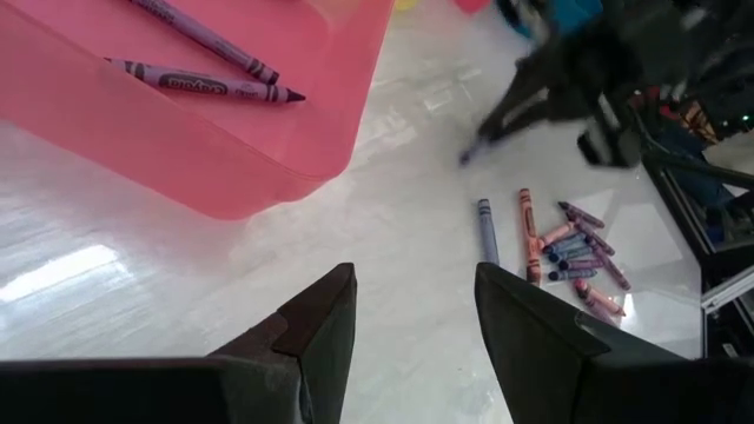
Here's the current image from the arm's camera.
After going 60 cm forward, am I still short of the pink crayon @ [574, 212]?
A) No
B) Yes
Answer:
A)
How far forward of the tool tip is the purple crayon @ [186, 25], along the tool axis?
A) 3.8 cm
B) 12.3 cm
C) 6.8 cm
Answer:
B)
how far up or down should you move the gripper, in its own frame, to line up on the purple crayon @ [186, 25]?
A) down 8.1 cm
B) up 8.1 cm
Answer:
B)
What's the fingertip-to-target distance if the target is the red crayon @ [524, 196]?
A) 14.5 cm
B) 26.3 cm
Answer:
B)
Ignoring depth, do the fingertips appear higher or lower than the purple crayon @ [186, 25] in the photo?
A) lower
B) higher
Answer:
A)
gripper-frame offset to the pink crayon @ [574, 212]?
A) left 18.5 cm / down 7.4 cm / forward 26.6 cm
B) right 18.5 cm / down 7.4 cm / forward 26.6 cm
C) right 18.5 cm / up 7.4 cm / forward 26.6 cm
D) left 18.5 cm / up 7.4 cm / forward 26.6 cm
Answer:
B)
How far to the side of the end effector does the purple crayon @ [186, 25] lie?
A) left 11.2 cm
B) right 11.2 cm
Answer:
A)
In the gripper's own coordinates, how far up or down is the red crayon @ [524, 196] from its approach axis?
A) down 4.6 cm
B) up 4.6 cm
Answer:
A)
